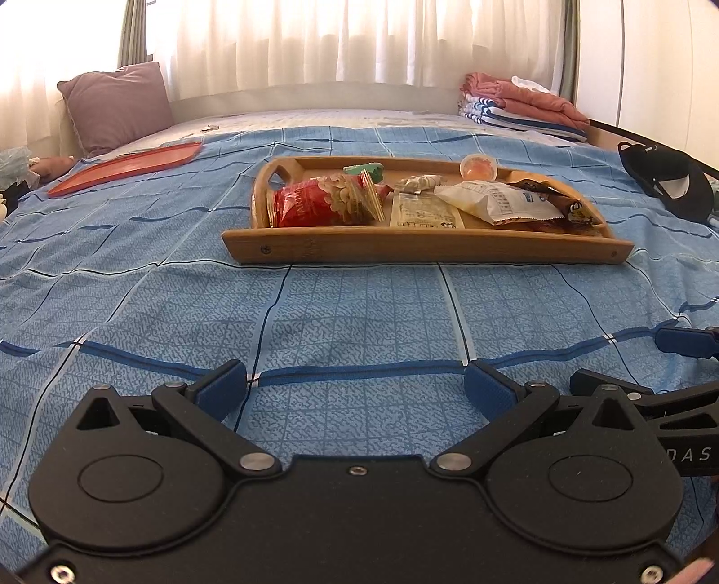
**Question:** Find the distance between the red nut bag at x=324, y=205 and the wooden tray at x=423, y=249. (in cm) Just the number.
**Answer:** 8.1

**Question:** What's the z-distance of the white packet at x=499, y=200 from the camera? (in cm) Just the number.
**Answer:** 27.0

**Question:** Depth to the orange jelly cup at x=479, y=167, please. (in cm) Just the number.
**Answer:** 37.3

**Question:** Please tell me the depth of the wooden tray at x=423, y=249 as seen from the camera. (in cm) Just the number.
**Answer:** 24.1

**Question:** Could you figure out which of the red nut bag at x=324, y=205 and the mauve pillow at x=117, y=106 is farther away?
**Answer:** mauve pillow

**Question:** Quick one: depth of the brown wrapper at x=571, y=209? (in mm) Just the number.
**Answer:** 273

